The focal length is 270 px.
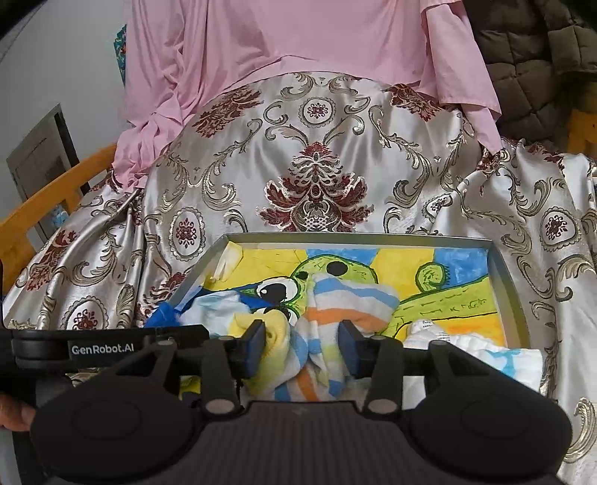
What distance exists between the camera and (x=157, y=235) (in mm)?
388

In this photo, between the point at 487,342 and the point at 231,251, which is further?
the point at 231,251

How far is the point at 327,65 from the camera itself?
50.1cm

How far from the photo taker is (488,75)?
0.357 meters

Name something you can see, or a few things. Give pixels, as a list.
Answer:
- striped towel (336,302)

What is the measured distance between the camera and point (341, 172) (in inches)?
15.19

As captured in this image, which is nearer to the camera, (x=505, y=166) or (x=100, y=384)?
(x=100, y=384)

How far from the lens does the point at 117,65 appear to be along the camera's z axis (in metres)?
0.720

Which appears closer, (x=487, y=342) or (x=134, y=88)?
(x=487, y=342)

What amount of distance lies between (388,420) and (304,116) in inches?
18.00

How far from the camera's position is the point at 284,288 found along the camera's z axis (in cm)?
31.1

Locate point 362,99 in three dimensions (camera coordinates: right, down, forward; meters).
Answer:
(0.101, -0.268, 0.401)

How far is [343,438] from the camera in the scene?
4.6 cm

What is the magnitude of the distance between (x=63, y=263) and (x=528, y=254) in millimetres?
599

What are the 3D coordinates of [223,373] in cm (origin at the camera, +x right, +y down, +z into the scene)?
(-2.2, 3.2, 7.0)

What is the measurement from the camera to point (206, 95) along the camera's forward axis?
0.711 metres

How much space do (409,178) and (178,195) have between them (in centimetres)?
35.7

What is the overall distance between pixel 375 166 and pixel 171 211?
12.62 inches
